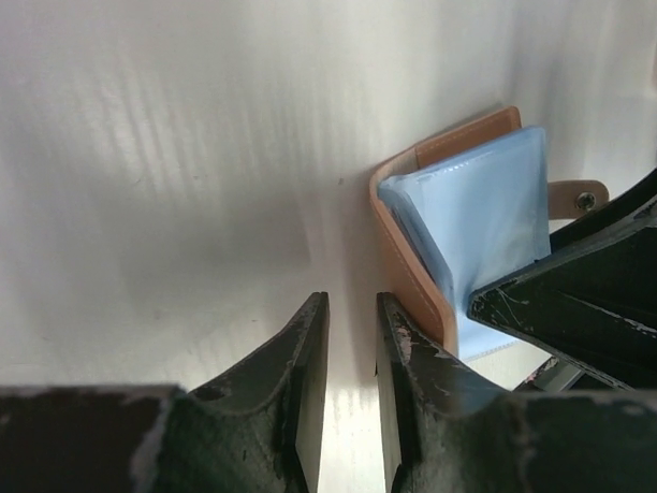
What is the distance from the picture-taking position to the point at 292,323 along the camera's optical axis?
0.376ft

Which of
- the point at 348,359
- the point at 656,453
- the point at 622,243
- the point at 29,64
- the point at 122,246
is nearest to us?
the point at 656,453

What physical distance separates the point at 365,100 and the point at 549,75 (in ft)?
0.390

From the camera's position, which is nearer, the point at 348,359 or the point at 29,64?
the point at 29,64

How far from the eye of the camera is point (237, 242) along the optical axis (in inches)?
5.54

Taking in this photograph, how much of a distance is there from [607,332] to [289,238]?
118 millimetres

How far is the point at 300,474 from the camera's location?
78 mm

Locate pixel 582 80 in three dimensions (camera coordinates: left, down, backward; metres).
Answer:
(-0.136, -0.089, -0.239)

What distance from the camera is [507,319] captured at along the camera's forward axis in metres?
0.183

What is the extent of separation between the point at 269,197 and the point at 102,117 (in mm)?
50

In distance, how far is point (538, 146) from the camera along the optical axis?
0.588ft

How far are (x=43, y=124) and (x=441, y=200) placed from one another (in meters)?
0.123

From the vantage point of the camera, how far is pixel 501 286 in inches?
7.18

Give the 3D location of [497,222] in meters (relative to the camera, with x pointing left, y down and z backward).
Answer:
(-0.068, -0.010, -0.183)

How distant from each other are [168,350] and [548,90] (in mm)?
206

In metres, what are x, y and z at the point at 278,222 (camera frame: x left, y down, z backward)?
(0.015, -0.007, -0.148)

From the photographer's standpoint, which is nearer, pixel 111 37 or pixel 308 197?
pixel 111 37

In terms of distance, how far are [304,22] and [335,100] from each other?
0.025 m

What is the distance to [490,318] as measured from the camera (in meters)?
0.186

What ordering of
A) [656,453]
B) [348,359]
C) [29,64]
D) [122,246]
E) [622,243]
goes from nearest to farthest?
[656,453] → [29,64] → [122,246] → [622,243] → [348,359]

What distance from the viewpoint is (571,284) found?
0.166m

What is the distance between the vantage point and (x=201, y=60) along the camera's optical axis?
11.9cm

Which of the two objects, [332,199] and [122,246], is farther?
[332,199]
